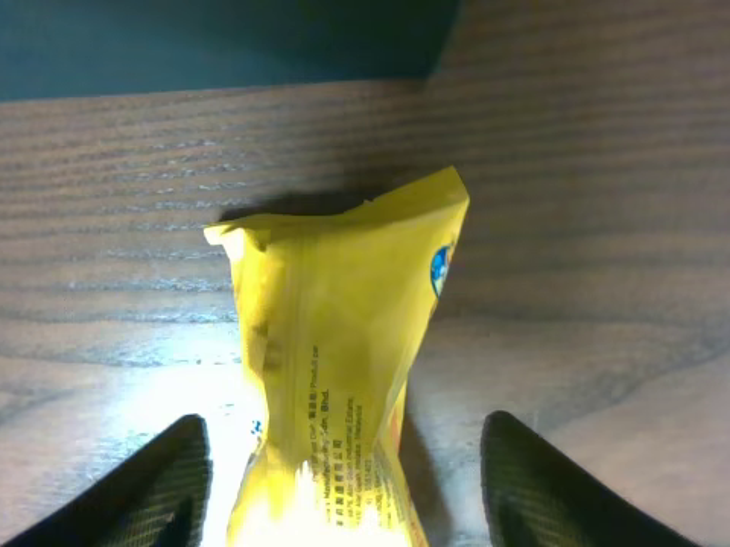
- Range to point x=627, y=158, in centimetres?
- 13.0 cm.
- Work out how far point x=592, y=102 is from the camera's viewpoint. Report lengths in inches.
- 5.1 in.
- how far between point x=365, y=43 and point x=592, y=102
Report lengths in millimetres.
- 60 mm.
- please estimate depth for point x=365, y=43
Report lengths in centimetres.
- 12.8 cm.
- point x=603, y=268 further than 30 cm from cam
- No.
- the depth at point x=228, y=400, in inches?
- 5.4 in.
